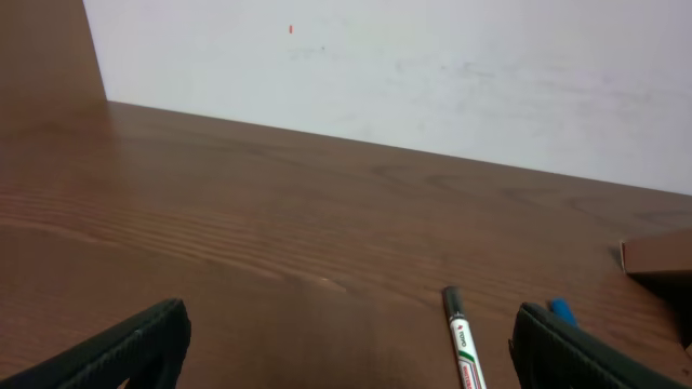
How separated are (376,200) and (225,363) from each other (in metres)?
0.28

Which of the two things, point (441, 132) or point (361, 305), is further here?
point (441, 132)

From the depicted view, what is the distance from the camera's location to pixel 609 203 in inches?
20.83

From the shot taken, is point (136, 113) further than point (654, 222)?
Yes

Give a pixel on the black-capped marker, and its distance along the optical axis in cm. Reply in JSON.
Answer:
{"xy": [463, 345], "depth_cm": 27.1}

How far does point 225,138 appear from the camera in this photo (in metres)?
0.59

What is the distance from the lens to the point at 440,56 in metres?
0.55

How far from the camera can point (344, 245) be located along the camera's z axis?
1.254ft

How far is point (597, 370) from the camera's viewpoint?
0.06m

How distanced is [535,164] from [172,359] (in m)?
0.64

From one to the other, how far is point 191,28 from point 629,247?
0.72 m

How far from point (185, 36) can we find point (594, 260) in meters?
0.70

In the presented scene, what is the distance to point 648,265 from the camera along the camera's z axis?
367mm

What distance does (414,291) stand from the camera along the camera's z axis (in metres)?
0.34

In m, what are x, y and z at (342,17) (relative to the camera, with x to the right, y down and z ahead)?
(-0.010, -0.278, 0.546)

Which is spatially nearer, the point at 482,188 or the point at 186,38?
the point at 482,188

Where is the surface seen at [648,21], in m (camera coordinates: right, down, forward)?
(0.407, -0.237, 0.473)

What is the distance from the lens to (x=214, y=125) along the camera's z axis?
0.64 m
